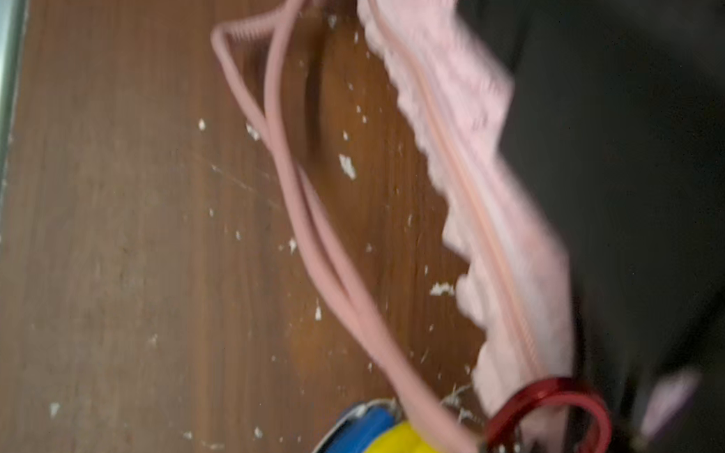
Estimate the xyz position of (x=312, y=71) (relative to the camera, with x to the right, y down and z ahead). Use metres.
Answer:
(-0.025, -0.082, 0.276)

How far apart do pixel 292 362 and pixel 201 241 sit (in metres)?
0.071

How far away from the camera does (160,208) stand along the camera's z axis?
0.843 feet

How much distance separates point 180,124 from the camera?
0.872ft

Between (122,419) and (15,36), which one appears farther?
(15,36)

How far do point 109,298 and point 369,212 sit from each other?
0.122m

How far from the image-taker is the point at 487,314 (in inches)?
4.91

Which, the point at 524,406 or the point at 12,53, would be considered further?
the point at 12,53

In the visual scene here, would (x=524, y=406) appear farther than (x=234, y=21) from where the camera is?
No

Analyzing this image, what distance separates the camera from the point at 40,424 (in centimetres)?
23.5

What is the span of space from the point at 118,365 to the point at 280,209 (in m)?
0.093

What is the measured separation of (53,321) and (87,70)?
0.112 m

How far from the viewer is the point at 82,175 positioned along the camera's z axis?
257 mm

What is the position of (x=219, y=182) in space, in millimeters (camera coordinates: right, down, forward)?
(-68, -21, 262)

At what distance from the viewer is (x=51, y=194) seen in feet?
0.834

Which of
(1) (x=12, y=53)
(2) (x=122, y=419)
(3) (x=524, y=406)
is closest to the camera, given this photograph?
(3) (x=524, y=406)

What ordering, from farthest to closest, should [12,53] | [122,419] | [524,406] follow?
1. [12,53]
2. [122,419]
3. [524,406]

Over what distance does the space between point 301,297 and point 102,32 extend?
0.160 metres

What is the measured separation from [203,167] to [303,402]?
12.0cm

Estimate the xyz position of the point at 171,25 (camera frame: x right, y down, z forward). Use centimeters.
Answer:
(-9.6, -10.0, 27.6)

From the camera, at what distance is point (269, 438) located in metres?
0.239

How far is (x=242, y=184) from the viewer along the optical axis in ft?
0.865

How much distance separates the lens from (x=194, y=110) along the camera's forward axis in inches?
10.54
